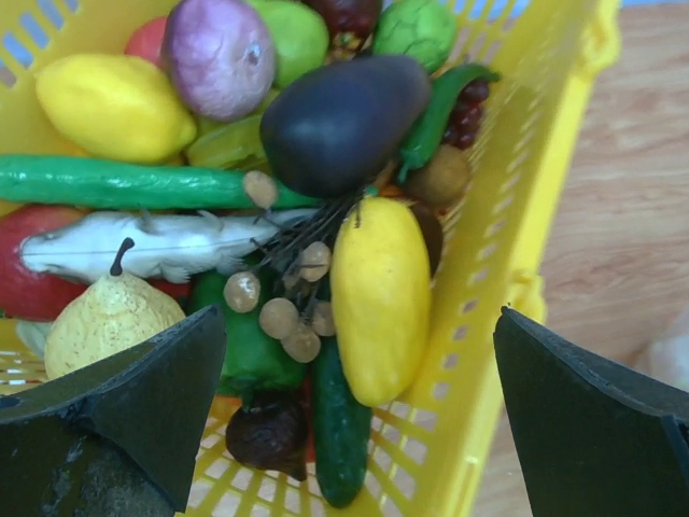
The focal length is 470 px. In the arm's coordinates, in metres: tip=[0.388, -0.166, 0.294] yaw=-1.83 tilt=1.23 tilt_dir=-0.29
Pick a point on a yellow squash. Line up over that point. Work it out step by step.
Yellow squash: at (379, 296)
Going straight down, the gripper lands at: (342, 365)
Gap right in the image ≈ 0.018 m
Gap up in the image ≈ 0.034 m
Image right, in the arm's axes = (cos(yaw), sin(yaw)) = (cos(-1.83), sin(-1.83)) = (-0.256, -0.967)
Image up, in the arm's axes = (-sin(yaw), cos(yaw)) = (0.967, -0.256)
Move = gap right × image right + gap up × image up = 0.018 × (-0.256, -0.967) + 0.034 × (0.967, -0.256) = (0.028, -0.026) m
Target = tip + move = (0.388, -0.166) + (0.028, -0.026) = (0.416, -0.192) m
Distance to move = √(0.028² + (-0.026)²) = 0.038 m
Already lined up (within 0.02 m)? 0.038 ≥ 0.02, so no
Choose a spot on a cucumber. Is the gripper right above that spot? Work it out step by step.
Cucumber: at (115, 182)
Going straight down, the gripper lands at: (342, 365)
Gap right in the image ≈ -0.136 m
Gap up in the image ≈ 0.100 m
Image right, in the arm's axes = (cos(yaw), sin(yaw)) = (cos(-1.83), sin(-1.83)) = (-0.256, -0.967)
Image up, in the arm's axes = (-sin(yaw), cos(yaw)) = (0.967, -0.256)
Move = gap right × image right + gap up × image up = -0.136 × (-0.256, -0.967) + 0.100 × (0.967, -0.256) = (0.132, 0.106) m
Target = tip + move = (0.388, -0.166) + (0.132, 0.106) = (0.520, -0.060) m
Distance to move = √(0.132² + 0.106²) = 0.169 m
Lined up (within 0.02 m)? 0.169 ≥ 0.02, so no
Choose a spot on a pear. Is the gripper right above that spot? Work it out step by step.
Pear: at (104, 318)
Going straight down, the gripper lands at: (342, 365)
Gap right in the image ≈ -0.116 m
Gap up in the image ≈ 0.015 m
Image right, in the arm's axes = (cos(yaw), sin(yaw)) = (cos(-1.83), sin(-1.83)) = (-0.256, -0.967)
Image up, in the arm's axes = (-sin(yaw), cos(yaw)) = (0.967, -0.256)
Move = gap right × image right + gap up × image up = -0.116 × (-0.256, -0.967) + 0.015 × (0.967, -0.256) = (0.044, 0.108) m
Target = tip + move = (0.388, -0.166) + (0.044, 0.108) = (0.432, -0.058) m
Distance to move = √(0.044² + 0.108²) = 0.117 m
Lined up (within 0.02 m)? 0.117 ≥ 0.02, so no
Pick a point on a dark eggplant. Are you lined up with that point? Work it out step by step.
Dark eggplant: at (341, 120)
Going straight down, the gripper lands at: (342, 365)
Gap right in the image ≈ -0.006 m
Gap up in the image ≈ 0.134 m
Image right, in the arm's axes = (cos(yaw), sin(yaw)) = (cos(-1.83), sin(-1.83)) = (-0.256, -0.967)
Image up, in the arm's axes = (-sin(yaw), cos(yaw)) = (0.967, -0.256)
Move = gap right × image right + gap up × image up = -0.006 × (-0.256, -0.967) + 0.134 × (0.967, -0.256) = (0.131, -0.029) m
Target = tip + move = (0.388, -0.166) + (0.131, -0.029) = (0.519, -0.195) m
Distance to move = √(0.131² + (-0.029)²) = 0.134 m
Lined up (within 0.02 m)? 0.134 ≥ 0.02, so no
